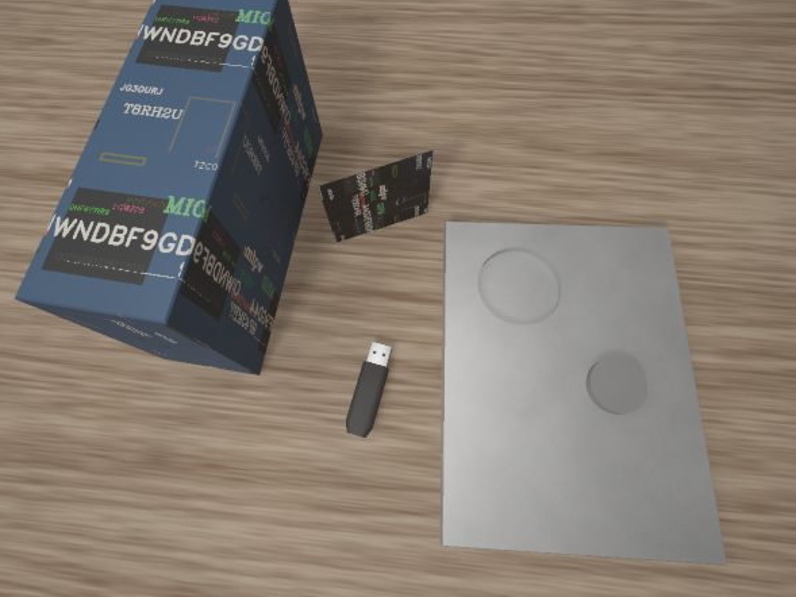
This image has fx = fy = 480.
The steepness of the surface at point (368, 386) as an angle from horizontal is 1 degree.
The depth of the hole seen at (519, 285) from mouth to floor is 0.6 cm.
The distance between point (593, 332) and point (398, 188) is 13.4 cm.
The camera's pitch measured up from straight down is 18 degrees.
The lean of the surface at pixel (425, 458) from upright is 90 degrees.
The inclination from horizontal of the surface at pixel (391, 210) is 90 degrees.
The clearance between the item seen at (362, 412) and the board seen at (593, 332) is 2.9 cm.
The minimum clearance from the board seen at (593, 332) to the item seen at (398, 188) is 1.7 cm.
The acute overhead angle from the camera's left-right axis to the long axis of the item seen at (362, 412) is 75 degrees.
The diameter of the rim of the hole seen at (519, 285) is 4.7 cm.
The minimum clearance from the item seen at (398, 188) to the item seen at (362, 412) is 7.0 cm.
